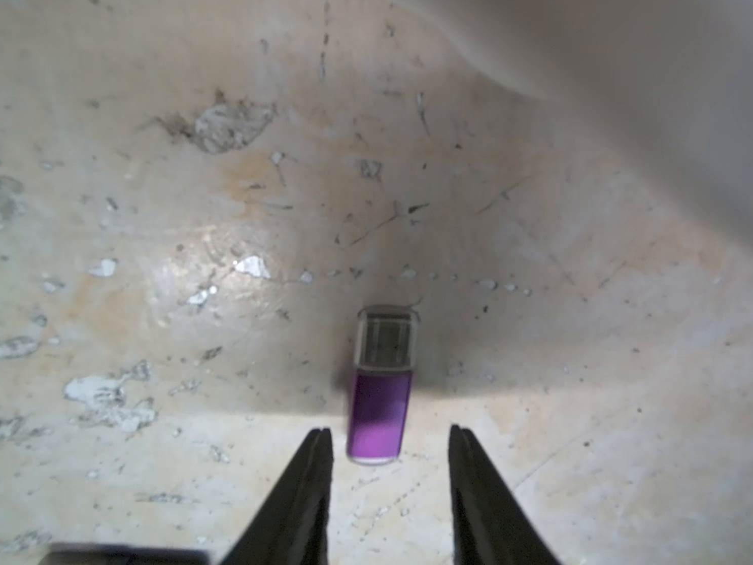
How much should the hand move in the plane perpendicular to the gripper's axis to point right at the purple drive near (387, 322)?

right: 2 millimetres, up: 34 millimetres

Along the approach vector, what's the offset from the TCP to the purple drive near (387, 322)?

about 8 millimetres

